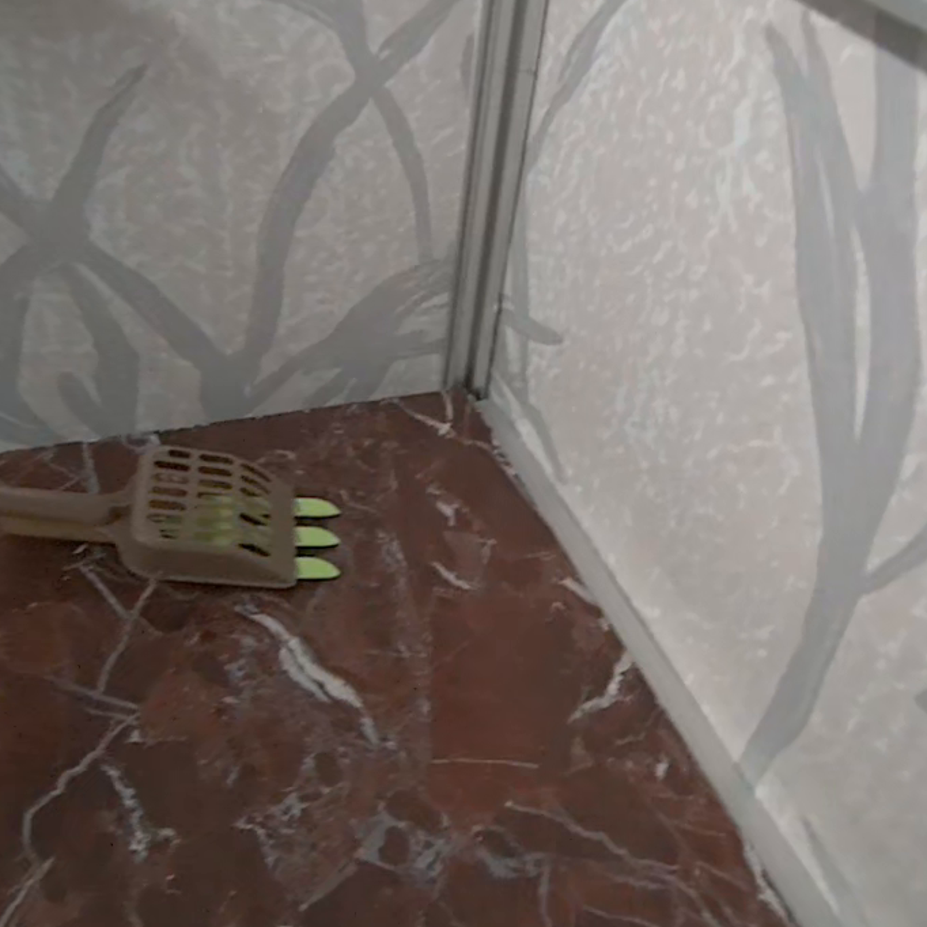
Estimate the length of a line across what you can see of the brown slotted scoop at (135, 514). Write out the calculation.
True size ≈ 7.1 cm
Endpoints: (128, 566), (144, 450)
Size in the image = √((144 − 128)² + (566 − 450)²) = 117 px
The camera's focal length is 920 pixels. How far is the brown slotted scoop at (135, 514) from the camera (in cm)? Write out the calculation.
Distance from the camera = focal length × true size ÷ size in the image = 920 × 7.1 ÷ 117 = 55.8 cm
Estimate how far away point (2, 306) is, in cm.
59.4
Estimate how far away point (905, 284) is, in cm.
40.3
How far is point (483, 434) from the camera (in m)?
0.71
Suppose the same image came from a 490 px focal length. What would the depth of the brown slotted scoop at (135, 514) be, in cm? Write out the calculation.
Distance from the camera = focal length × true size ÷ size in the image = 490 × 7.1 ÷ 117 = 29.7 cm
